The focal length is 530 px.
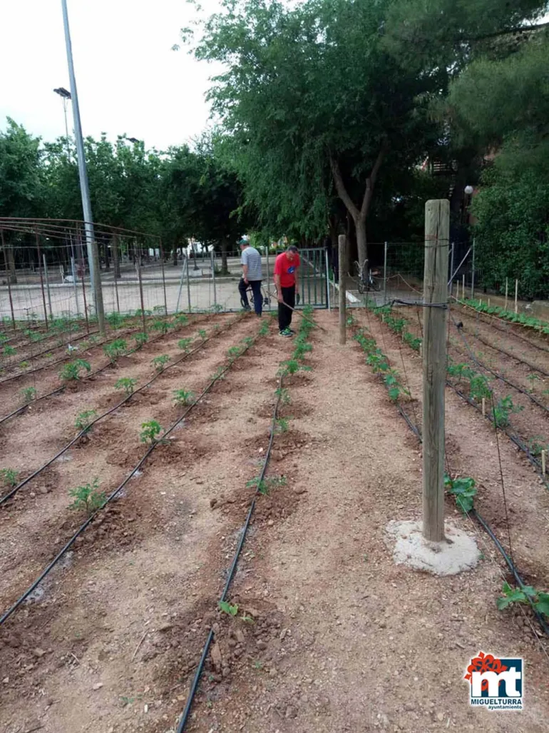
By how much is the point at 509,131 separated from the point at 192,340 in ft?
21.9

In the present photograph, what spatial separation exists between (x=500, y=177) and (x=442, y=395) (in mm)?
12005

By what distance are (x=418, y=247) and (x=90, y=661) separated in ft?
54.2

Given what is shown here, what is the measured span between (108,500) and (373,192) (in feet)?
49.4

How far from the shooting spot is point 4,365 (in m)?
8.19

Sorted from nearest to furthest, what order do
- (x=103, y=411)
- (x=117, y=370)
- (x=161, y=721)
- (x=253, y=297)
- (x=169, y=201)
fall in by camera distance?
(x=161, y=721) → (x=103, y=411) → (x=117, y=370) → (x=253, y=297) → (x=169, y=201)

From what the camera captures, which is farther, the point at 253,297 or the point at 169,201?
the point at 169,201

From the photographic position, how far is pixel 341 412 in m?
5.39

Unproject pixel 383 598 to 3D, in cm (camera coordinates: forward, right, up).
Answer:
(268, 55, -116)

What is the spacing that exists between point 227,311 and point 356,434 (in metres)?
9.30

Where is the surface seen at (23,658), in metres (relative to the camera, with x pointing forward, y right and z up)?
(2.38, -1.12, -1.30)

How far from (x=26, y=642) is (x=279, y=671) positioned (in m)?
1.19

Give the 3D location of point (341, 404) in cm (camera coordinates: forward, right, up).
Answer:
(566, 72, -40)

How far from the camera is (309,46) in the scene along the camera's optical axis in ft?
44.9

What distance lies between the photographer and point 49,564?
9.86ft

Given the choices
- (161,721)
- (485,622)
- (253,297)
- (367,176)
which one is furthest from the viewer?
(367,176)

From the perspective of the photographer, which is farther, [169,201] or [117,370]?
[169,201]

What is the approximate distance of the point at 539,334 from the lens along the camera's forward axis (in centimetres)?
888

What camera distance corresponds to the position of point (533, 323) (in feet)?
29.7

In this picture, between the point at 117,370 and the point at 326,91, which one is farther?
the point at 326,91

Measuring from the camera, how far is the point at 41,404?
6.03 m

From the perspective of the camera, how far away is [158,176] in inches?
1171

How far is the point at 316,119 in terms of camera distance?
14.4m
